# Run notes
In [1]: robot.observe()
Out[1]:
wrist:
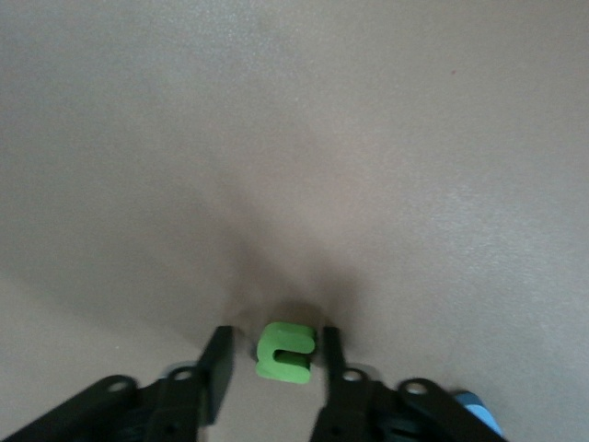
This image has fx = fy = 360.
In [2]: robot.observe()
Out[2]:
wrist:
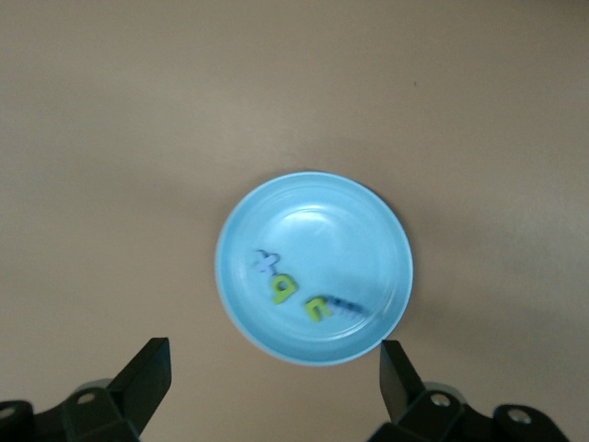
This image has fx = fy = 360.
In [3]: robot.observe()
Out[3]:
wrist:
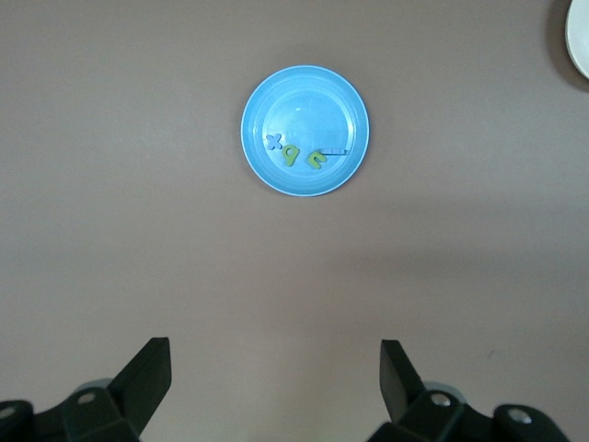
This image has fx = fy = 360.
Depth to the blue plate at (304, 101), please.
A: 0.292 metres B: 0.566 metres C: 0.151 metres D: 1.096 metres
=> B
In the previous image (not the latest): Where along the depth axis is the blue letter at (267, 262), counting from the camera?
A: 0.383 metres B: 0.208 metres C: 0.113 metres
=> A
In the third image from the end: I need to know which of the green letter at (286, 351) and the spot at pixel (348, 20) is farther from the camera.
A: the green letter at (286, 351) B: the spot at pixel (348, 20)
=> A
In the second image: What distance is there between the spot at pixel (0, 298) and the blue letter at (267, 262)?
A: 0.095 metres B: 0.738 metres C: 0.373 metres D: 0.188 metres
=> C
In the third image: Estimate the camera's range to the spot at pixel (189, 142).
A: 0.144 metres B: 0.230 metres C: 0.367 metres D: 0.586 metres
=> D
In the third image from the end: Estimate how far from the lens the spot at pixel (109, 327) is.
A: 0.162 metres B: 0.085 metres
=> A
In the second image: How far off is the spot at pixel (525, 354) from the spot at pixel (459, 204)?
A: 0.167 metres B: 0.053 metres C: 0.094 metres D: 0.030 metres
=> A
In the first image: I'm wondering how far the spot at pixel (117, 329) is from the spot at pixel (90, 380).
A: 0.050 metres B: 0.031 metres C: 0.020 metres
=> B
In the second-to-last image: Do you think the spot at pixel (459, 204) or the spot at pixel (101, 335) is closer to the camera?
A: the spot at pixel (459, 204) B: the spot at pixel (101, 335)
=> A
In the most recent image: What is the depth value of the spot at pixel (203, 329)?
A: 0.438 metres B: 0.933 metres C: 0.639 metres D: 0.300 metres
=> C
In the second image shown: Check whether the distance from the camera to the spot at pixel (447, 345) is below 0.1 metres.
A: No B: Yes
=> A
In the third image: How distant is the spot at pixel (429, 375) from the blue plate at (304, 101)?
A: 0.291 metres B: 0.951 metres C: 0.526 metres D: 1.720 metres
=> C
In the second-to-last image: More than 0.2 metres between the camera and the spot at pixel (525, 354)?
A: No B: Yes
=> B
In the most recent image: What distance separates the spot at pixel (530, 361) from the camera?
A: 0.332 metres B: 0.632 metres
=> B
